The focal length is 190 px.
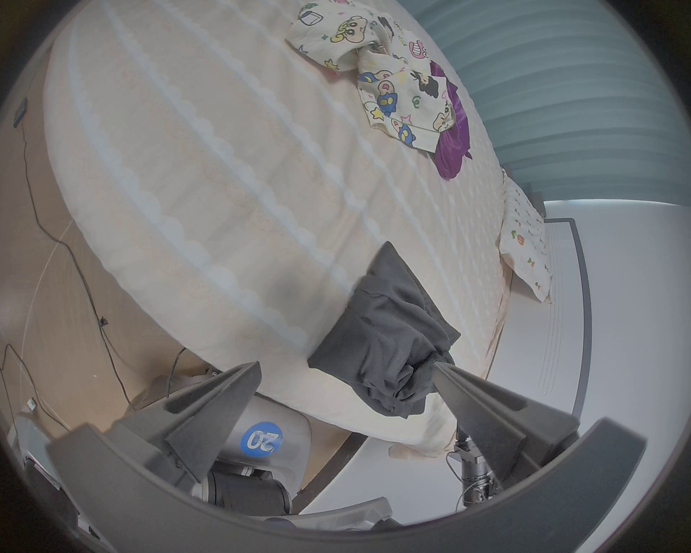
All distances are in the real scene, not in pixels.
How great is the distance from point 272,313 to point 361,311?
0.280 ft

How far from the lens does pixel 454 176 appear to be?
1.103ft

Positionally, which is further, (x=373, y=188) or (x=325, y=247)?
(x=373, y=188)

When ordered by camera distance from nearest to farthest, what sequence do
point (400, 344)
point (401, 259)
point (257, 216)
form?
point (257, 216)
point (400, 344)
point (401, 259)

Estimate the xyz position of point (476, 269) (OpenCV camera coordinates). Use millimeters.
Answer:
(375, -20, 465)

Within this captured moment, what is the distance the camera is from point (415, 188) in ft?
0.920

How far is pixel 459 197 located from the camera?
1.269 feet

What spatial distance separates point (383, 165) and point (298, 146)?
125 millimetres

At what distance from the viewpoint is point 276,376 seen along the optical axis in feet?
0.547

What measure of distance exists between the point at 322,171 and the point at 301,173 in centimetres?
2.5

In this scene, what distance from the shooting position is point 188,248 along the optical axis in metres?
0.119

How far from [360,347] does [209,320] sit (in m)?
0.139

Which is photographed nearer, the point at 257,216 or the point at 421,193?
the point at 257,216

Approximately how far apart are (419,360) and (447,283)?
7.14 inches

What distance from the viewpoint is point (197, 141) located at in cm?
11.1

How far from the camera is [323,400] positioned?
7.82 inches

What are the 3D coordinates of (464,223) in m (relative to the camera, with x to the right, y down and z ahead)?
(0.298, -0.133, 0.407)

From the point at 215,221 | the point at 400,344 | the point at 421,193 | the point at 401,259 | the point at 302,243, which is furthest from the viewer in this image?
the point at 421,193

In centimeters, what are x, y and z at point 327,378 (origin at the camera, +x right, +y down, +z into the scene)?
(-2.0, 11.8, 20.0)

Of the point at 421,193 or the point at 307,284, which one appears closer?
the point at 307,284

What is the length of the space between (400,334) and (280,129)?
0.255 meters

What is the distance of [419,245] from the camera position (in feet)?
0.947

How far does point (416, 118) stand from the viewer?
24.4cm
